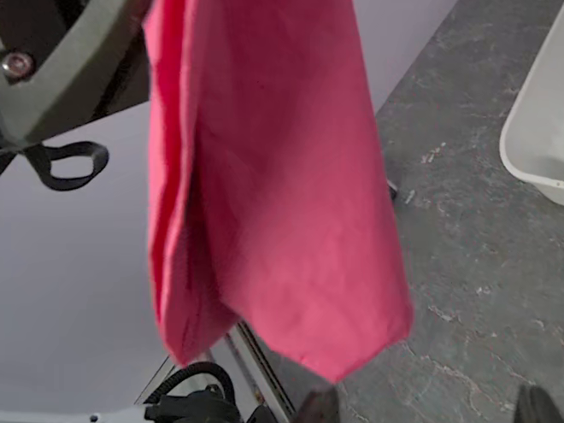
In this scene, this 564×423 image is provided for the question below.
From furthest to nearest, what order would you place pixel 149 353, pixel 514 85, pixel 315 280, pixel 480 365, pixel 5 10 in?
1. pixel 149 353
2. pixel 514 85
3. pixel 480 365
4. pixel 5 10
5. pixel 315 280

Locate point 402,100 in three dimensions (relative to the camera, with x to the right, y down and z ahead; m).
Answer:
(0.163, -0.139, 0.753)

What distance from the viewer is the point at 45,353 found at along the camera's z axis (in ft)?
2.650

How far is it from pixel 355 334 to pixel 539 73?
1.455 ft

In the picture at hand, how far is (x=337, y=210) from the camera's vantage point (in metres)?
0.129

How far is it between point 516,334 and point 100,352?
1.789ft

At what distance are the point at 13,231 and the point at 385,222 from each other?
0.695 m

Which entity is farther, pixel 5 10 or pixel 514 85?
pixel 514 85

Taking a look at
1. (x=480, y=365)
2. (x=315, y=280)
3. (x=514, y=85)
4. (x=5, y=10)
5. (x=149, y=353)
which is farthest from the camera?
(x=149, y=353)

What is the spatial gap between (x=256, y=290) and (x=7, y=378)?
0.738 m

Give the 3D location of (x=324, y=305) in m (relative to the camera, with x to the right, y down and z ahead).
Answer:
(0.011, 0.019, 0.135)

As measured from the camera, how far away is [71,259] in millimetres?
782

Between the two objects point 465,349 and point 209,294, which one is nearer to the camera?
point 209,294

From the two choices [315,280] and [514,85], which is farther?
[514,85]

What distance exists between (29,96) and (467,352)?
0.414 metres

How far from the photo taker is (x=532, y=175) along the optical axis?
0.480m

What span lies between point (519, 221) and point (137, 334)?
20.66 inches

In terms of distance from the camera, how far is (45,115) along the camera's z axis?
182 millimetres

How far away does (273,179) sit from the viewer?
0.132m

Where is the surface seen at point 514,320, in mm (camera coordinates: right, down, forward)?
(194, 85, 472)

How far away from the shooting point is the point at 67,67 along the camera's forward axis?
170mm

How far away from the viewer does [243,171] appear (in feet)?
0.437

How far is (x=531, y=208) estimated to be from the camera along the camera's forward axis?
1.664 feet
